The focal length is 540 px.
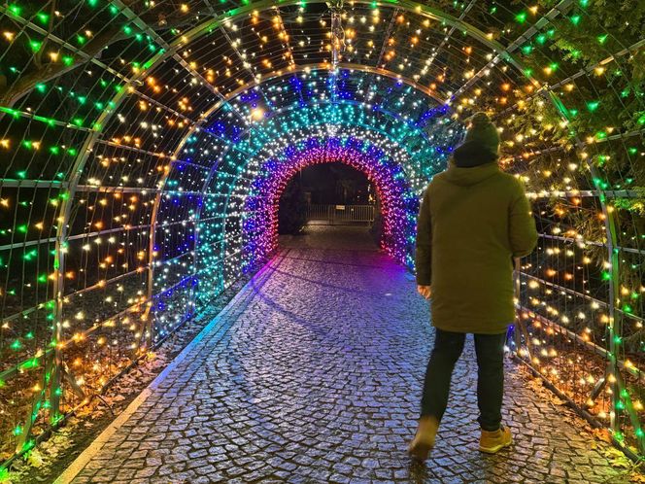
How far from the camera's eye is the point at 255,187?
15.7 meters

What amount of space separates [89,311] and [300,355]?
16.8 feet

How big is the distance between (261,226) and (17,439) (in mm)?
13136

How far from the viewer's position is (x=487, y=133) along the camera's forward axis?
3.59m

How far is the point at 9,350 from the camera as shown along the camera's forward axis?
22.8ft

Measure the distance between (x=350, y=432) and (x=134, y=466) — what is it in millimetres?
1583

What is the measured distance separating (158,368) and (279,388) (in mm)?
1517

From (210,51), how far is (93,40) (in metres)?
2.56

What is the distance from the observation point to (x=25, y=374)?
5.92m

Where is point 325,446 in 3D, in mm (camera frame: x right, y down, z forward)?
(25, 1488, 3932)

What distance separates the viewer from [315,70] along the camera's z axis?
870cm

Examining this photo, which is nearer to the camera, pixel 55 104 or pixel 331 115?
pixel 55 104

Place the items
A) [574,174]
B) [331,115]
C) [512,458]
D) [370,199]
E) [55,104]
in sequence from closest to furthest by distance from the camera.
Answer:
1. [512,458]
2. [574,174]
3. [55,104]
4. [331,115]
5. [370,199]

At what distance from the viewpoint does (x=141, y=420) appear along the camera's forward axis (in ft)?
14.5

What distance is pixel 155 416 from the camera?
450cm

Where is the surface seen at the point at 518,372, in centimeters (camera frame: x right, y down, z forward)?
(208, 139, 574)

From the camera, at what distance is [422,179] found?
39.8ft

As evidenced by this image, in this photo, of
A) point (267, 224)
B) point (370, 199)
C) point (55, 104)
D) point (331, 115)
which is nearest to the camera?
point (55, 104)

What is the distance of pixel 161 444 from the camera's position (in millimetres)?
3971

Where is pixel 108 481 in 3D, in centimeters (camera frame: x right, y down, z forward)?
(-136, 152, 342)

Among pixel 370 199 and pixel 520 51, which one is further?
pixel 370 199

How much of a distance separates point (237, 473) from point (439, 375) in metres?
1.48

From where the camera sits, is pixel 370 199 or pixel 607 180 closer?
pixel 607 180
